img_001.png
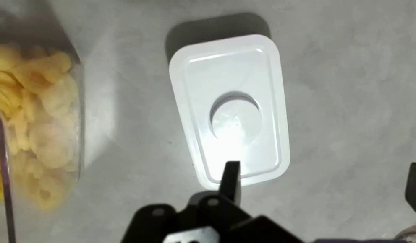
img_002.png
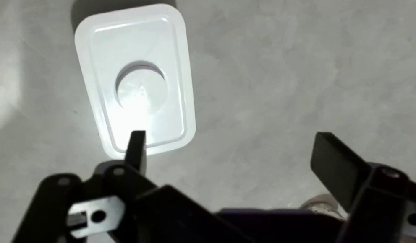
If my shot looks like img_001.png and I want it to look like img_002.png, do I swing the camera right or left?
right
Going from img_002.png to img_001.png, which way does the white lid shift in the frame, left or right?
right
